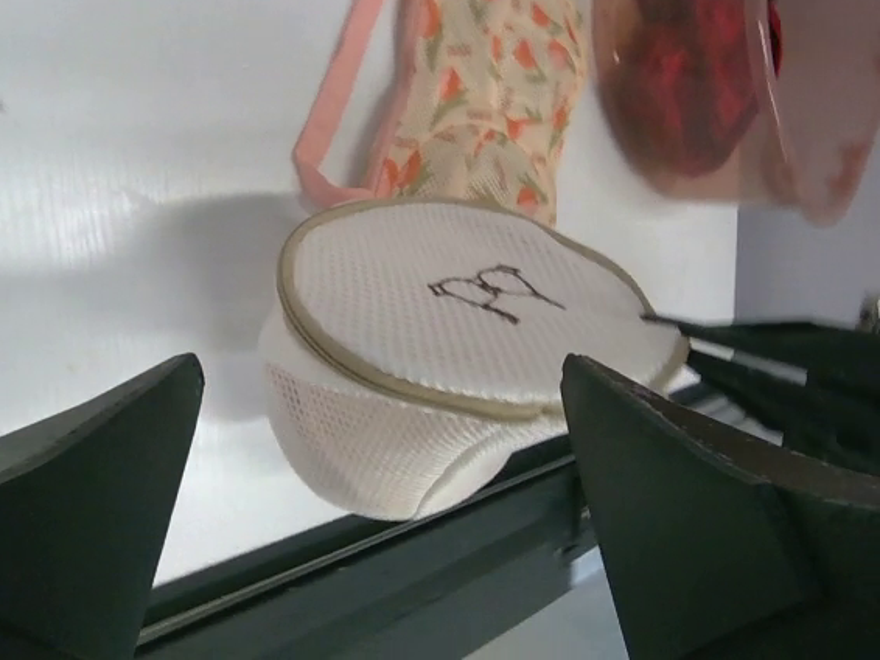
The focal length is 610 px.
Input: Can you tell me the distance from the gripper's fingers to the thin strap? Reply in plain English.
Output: 284 mm away.
